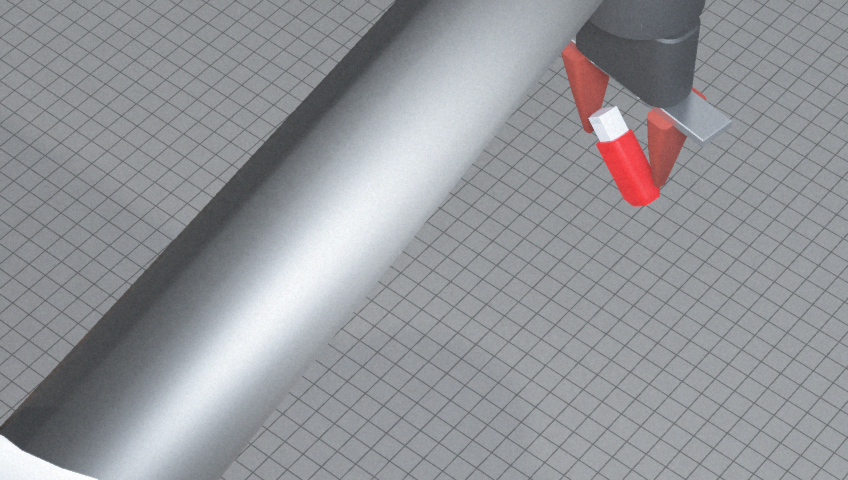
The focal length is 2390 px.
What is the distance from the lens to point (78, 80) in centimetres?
252.8

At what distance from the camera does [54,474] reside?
72.2 centimetres

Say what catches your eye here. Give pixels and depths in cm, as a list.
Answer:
- plug [624,157]: 130.0 cm

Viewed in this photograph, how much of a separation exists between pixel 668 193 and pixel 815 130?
7.11 inches

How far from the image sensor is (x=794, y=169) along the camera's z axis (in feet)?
8.04

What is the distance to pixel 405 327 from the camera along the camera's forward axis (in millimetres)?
2319

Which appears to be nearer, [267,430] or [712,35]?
[267,430]

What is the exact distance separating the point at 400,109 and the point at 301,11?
1.72 meters

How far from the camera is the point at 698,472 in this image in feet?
7.26

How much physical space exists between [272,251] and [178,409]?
0.261 ft

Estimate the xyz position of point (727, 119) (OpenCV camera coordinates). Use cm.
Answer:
(15.6, -6.2, 123.2)

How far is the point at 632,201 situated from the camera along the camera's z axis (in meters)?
1.31

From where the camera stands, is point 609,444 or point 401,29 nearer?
point 401,29

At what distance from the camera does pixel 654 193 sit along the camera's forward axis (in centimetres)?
130.9

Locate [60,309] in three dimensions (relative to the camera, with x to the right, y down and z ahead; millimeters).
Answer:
(-354, 68, 2332)

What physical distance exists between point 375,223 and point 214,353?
0.10m

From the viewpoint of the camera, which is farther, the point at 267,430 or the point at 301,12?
the point at 301,12

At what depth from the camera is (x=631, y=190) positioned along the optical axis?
1.31m
